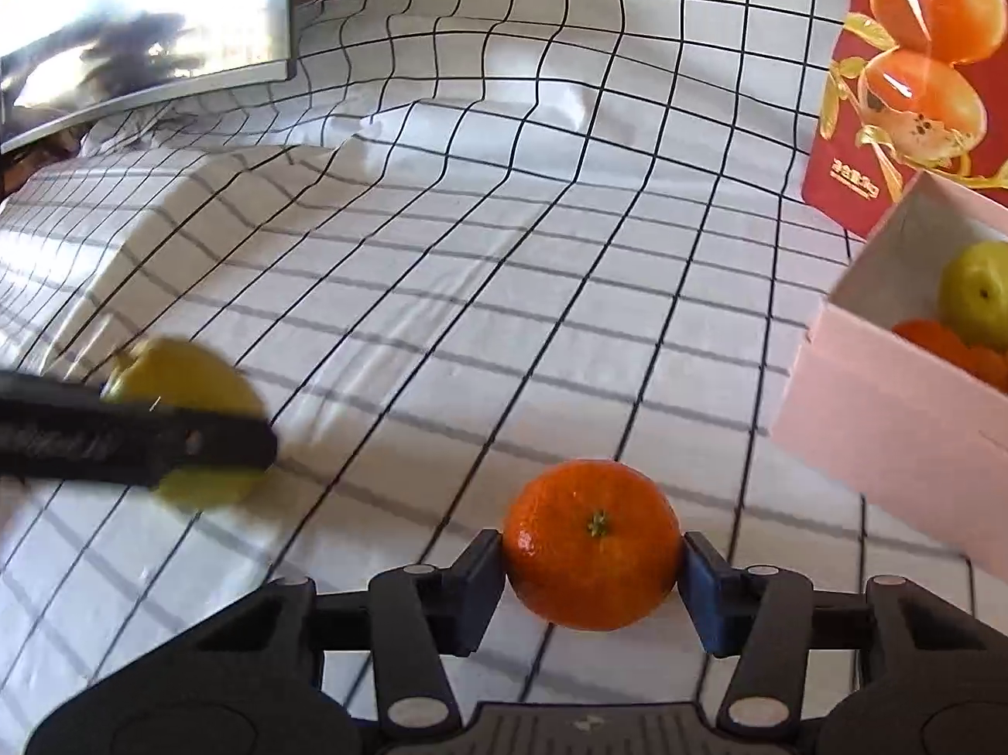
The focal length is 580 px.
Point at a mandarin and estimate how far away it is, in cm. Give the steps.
Position in the image: (592, 544)
Endpoints: (503, 545), (681, 545)
Span in the image = 681 - 503 = 178 px
Physical span ≈ 4.0 cm
Distance from the camera = focal length * physical span / span in the image = 580 * 4.0 / 178 = 13.0 cm
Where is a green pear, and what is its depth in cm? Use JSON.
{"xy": [989, 295], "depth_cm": 23.5}
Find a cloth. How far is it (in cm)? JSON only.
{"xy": [504, 271], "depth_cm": 29.7}
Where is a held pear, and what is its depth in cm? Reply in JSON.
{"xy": [183, 380], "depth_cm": 14.9}
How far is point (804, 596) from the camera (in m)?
0.084
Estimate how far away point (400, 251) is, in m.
0.313
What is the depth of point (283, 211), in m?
0.355
